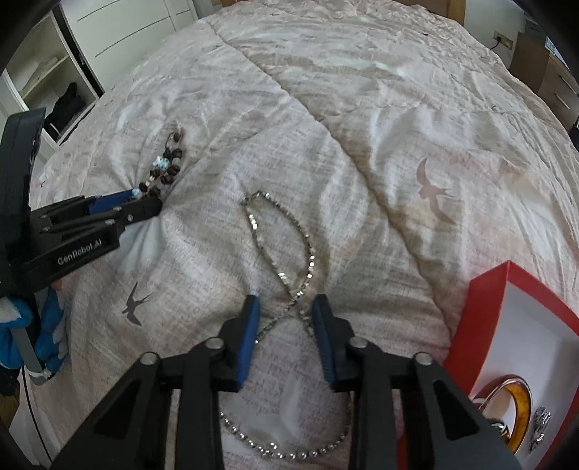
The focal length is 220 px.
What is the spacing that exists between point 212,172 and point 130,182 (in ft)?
0.325

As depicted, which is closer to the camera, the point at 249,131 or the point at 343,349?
the point at 343,349

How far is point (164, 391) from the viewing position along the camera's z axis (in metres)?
0.055

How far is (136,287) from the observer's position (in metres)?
0.118

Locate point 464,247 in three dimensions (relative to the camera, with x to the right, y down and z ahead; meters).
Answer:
(0.105, 0.002, 0.100)

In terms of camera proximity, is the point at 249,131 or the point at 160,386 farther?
the point at 249,131

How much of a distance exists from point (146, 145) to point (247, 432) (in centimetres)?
26.0

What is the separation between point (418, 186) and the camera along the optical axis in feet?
0.387

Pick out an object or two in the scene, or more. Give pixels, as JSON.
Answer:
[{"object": "red box", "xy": [481, 325]}, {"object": "looped silver chain", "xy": [286, 260]}]

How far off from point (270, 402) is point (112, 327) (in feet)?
0.376

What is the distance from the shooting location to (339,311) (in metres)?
0.101

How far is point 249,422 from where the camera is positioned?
0.084m

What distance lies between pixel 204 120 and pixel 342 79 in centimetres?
14.9

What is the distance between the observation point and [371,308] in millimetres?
98

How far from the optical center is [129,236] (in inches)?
5.48

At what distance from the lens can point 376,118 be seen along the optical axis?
145 millimetres

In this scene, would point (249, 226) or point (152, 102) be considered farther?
point (152, 102)

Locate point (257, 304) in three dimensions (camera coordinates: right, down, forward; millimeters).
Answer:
(-14, 29, 102)
